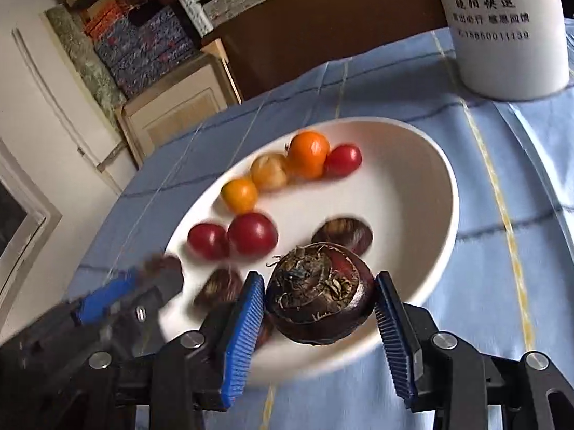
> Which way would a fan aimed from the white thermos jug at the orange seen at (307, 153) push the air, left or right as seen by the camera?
left
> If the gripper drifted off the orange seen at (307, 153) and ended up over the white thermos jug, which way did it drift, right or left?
right
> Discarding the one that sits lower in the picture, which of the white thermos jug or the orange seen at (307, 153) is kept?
the white thermos jug
